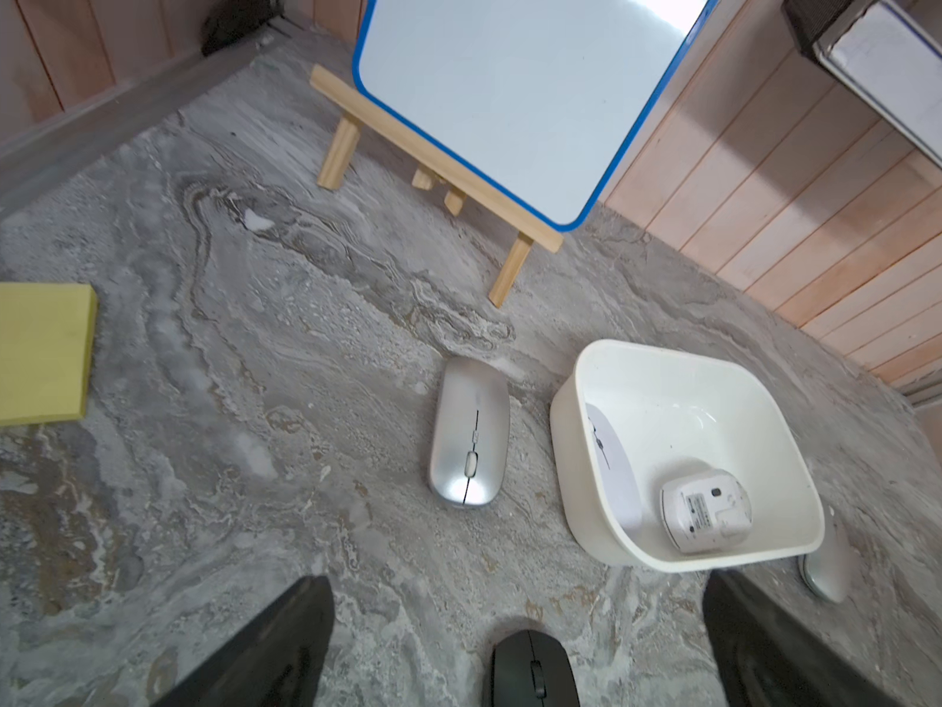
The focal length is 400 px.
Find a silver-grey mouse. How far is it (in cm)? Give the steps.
Location: (471, 418)
Opposite edges: (461, 506), (482, 362)
Size in the image = √((482 − 461)² + (506 − 362)²) = 146 px
Physical size ≈ 10.3 cm
Distance from the camera = focal length × physical size / size in the image = 400 × 10.3 / 146 = 28.2 cm
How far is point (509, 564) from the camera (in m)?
0.270
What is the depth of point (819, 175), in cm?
50.9
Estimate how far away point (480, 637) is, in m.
0.242
